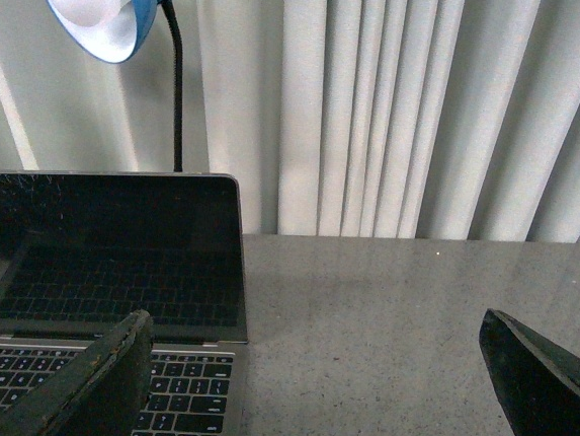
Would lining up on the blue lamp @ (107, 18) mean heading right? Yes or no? no
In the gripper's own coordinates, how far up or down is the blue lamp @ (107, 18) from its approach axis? up by 5.6 centimeters
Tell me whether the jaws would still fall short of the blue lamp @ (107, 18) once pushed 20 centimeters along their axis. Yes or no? yes
